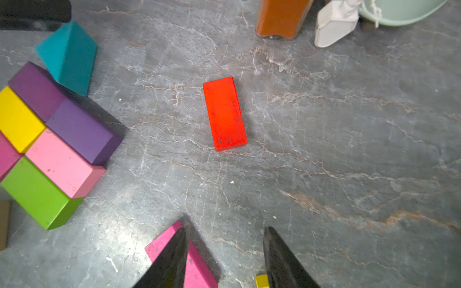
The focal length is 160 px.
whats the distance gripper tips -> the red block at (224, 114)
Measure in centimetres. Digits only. 9.0
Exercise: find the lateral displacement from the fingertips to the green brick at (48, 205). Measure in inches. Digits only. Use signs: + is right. -5.9
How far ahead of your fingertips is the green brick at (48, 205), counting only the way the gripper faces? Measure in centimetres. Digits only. 3.6
